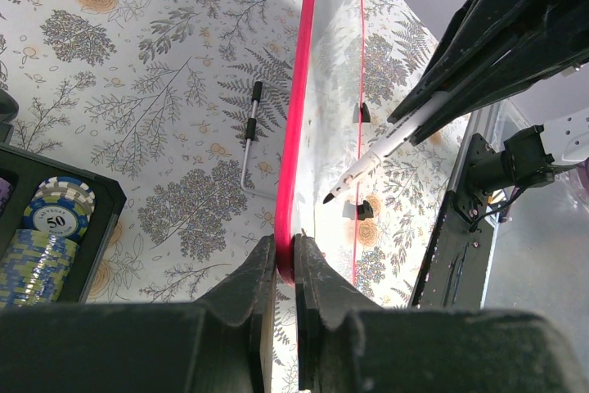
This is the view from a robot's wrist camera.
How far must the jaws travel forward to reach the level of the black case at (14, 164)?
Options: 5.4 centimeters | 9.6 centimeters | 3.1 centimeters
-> 9.6 centimeters
